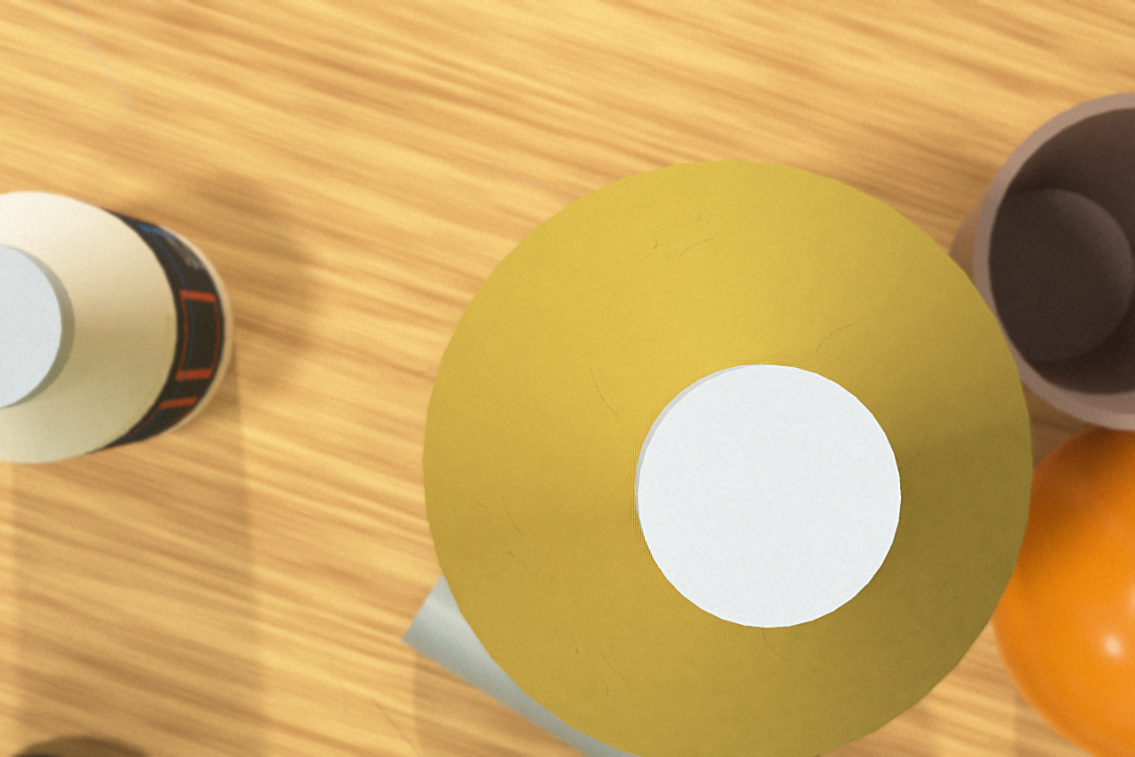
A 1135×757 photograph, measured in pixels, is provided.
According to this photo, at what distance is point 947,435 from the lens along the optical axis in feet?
1.139

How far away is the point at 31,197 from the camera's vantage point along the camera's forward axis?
0.503 meters

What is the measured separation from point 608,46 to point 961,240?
4.03 inches

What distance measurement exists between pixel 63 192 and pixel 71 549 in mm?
83

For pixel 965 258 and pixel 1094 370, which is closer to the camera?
pixel 965 258

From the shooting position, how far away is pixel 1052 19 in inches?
23.98

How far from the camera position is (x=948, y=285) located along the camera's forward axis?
370mm

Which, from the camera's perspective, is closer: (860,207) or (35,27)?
(860,207)

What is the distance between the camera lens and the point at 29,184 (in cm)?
61.0

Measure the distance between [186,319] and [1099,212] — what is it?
21.4 centimetres

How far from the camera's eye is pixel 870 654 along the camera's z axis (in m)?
0.352

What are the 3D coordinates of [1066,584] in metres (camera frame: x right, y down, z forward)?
(0.104, 0.043, 0.547)

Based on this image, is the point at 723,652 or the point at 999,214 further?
the point at 999,214

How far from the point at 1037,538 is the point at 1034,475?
20 millimetres

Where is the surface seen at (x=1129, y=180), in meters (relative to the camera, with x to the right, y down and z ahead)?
(0.123, -0.043, 0.573)

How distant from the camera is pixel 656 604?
0.332 metres

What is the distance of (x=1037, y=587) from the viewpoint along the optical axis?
0.553 meters

